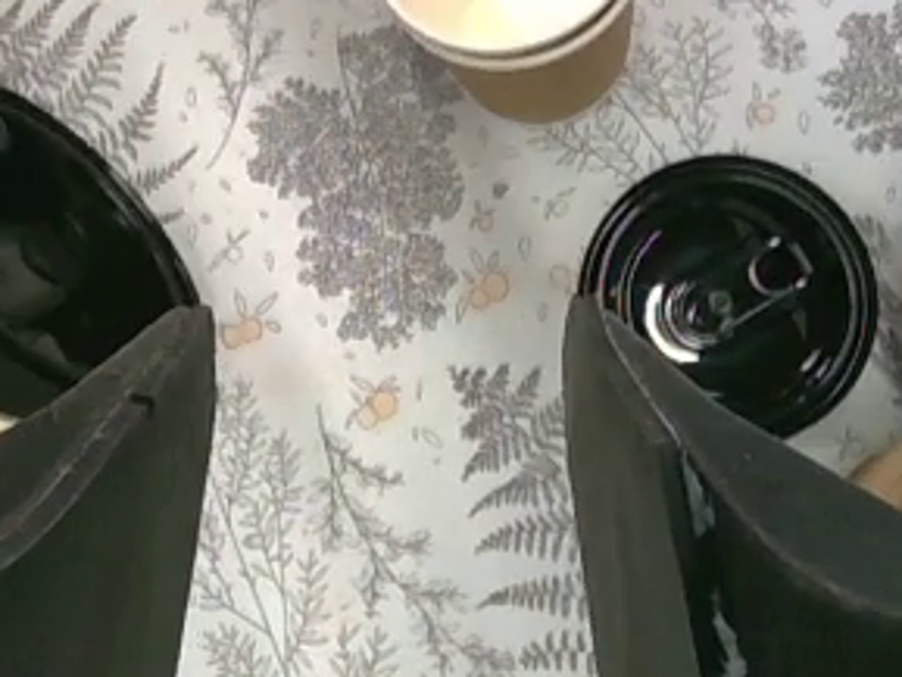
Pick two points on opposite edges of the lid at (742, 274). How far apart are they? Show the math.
Actual size ~ 8.5 cm
Endpoints: (634, 187), (860, 369)
Apparent size = sqrt((860 - 634)**2 + (369 - 187)**2) = 290 px
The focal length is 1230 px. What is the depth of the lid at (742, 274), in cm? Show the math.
Depth = focal length * actual size / apparent size = 1230 * 8.5 / 290 = 36.1 cm
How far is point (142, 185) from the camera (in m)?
0.51
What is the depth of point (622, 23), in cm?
40.4
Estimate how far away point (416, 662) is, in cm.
41.9
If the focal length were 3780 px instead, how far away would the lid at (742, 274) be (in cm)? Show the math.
Depth = focal length * actual size / apparent size = 3780 * 8.5 / 290 = 110.8 cm
